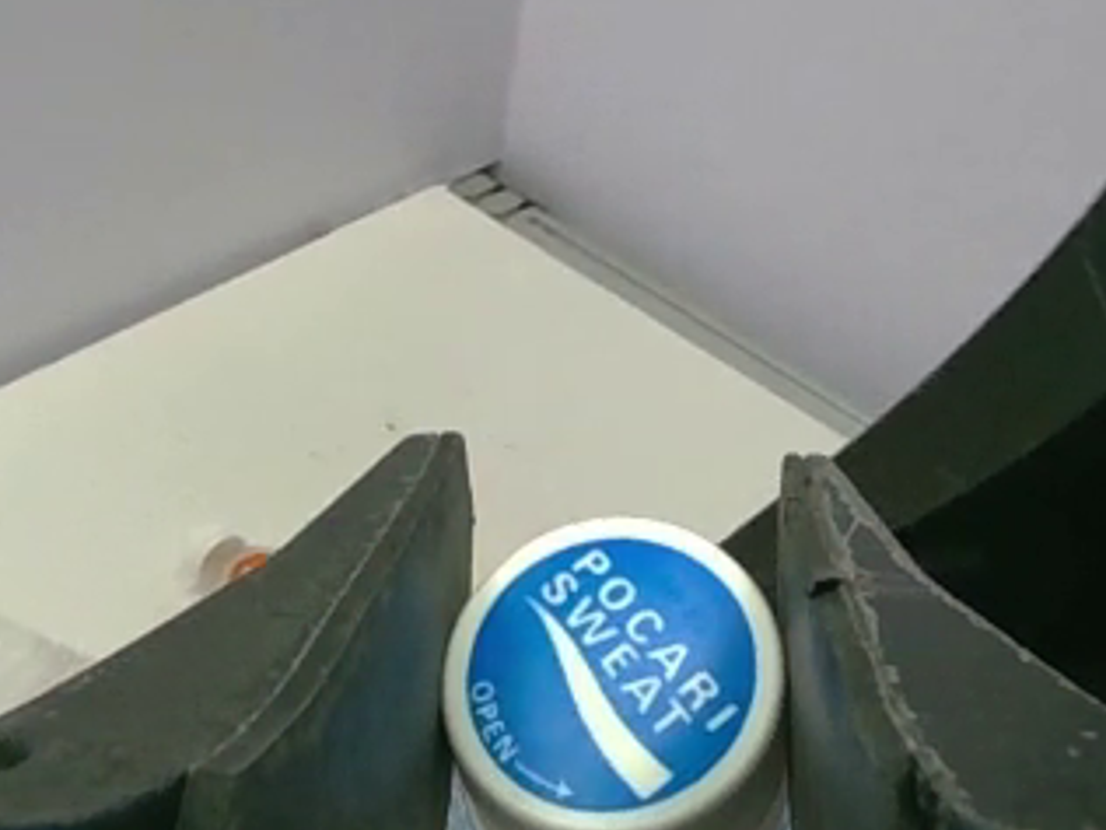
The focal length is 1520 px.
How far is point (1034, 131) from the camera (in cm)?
94.9
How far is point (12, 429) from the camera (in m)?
0.902
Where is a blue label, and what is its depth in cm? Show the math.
Pixel: (607, 688)
Endpoints: (478, 728), (748, 620)
Size in pixels = √((748 - 478)² + (728 - 620)²) = 291 px
Real size ≈ 2.4 cm
Distance = focal length × real size / size in pixels = 1520 × 2.4 / 291 = 12.5 cm
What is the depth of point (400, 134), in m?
1.135
